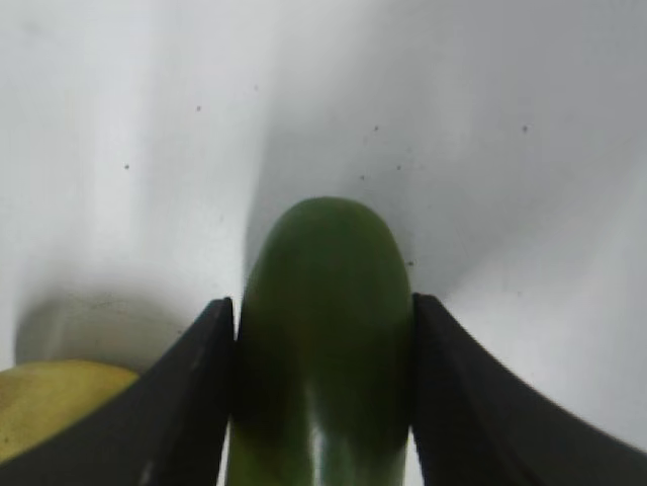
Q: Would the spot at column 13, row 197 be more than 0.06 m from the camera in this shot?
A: Yes
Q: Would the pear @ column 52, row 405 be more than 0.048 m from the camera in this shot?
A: Yes
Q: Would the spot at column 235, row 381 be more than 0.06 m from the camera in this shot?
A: Yes
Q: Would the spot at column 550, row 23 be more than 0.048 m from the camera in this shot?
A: Yes
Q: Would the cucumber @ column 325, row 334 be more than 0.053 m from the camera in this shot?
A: Yes
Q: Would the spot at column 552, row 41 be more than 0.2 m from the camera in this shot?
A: No
